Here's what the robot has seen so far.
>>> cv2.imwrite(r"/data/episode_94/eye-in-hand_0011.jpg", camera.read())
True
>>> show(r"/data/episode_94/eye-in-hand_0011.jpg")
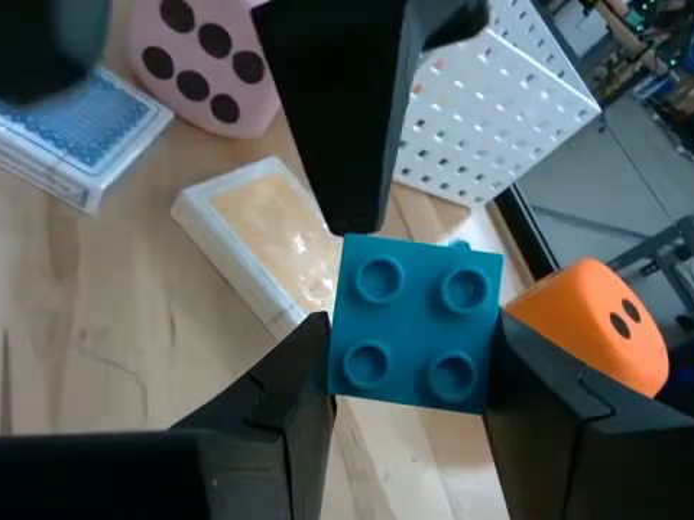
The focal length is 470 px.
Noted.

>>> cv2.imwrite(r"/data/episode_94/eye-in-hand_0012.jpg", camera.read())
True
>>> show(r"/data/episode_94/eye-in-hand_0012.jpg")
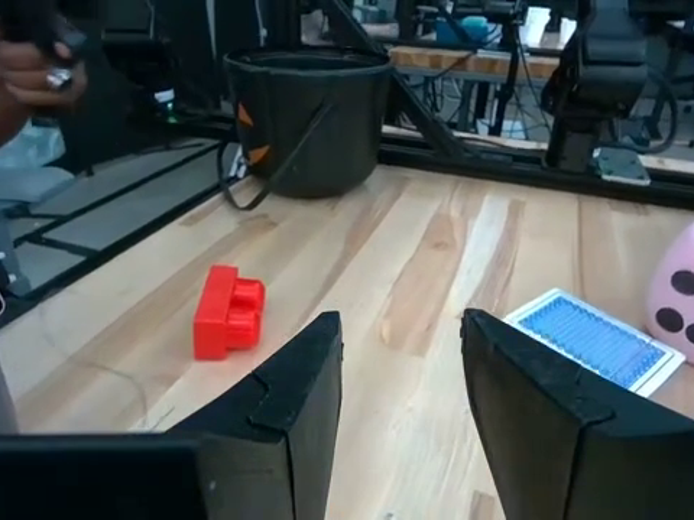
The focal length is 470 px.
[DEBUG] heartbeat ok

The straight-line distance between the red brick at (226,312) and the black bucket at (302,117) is 9 inches.
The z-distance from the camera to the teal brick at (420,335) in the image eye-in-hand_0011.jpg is 4 inches.
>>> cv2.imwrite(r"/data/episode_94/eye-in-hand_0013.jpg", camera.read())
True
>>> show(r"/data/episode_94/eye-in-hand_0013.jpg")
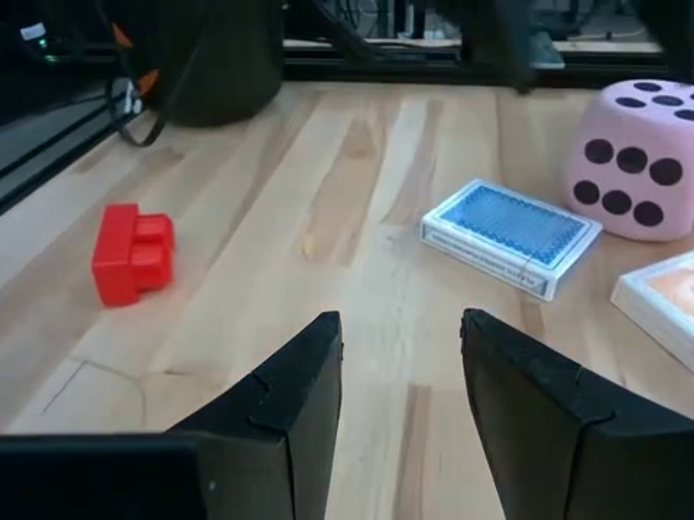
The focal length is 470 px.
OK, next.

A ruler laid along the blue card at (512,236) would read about 4 inches.
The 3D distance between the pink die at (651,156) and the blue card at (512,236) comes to 3 inches.
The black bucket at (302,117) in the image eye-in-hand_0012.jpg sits 17 inches from the camera.
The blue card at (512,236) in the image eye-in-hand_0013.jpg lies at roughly 11 inches from the camera.
